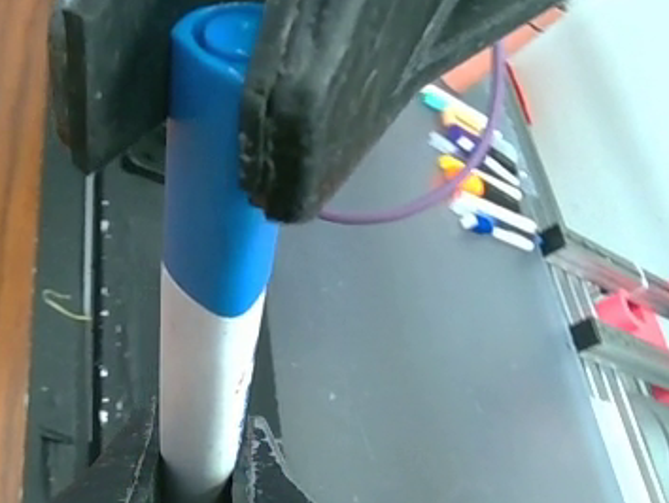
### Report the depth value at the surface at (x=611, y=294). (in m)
Approximately 0.875 m.

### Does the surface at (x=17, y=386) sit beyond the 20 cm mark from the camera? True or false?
true

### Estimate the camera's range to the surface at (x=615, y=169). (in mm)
Roughly 2593 mm from the viewpoint.

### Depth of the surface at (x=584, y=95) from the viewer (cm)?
276.2 cm, roughly.

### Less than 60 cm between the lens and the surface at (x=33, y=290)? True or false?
true

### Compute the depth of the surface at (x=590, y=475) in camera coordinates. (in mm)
Close to 649 mm.

